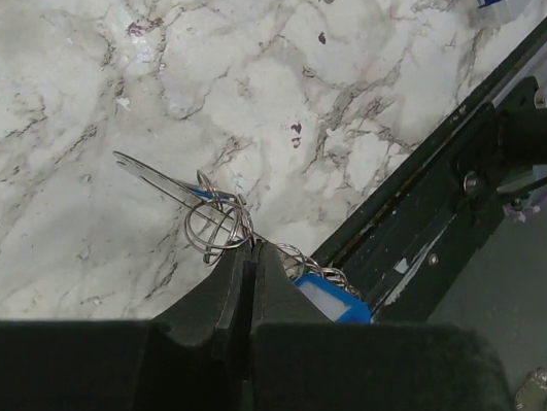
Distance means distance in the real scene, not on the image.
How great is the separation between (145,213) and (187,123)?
0.067 metres

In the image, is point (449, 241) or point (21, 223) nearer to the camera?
point (21, 223)

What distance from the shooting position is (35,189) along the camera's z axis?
22.6 centimetres

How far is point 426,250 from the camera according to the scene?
0.414m

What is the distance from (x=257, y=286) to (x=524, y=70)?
1.807ft

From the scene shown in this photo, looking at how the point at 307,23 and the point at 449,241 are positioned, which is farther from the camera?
the point at 449,241

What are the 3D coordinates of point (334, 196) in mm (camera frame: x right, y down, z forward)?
(52, -8, 345)

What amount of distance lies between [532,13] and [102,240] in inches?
22.62

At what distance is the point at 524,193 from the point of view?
1.636ft

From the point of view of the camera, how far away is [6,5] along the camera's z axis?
213 mm

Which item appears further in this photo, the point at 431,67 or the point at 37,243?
the point at 431,67

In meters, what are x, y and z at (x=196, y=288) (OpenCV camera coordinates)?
(-0.018, 0.020, 0.096)

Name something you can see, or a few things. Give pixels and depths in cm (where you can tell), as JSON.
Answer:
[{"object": "blue tag", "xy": [328, 296], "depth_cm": 16.2}, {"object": "keyring", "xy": [217, 224]}]

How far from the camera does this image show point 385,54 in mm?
369

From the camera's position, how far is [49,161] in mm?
229

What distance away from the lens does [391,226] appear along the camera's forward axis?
38.9 centimetres

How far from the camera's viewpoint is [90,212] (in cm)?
24.2

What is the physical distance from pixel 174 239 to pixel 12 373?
0.804 feet
